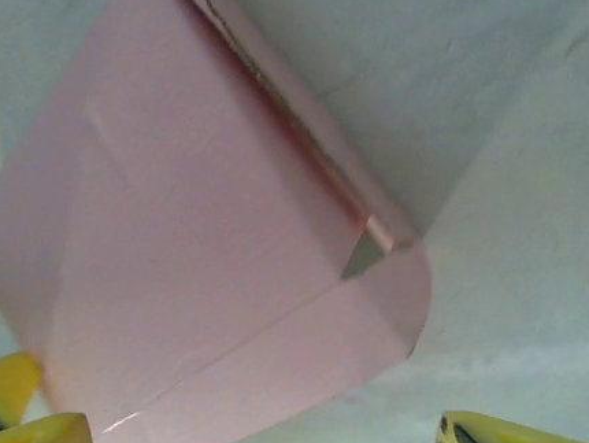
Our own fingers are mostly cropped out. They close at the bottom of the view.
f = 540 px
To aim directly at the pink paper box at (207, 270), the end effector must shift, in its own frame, down.
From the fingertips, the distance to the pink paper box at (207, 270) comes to 9.8 centimeters.
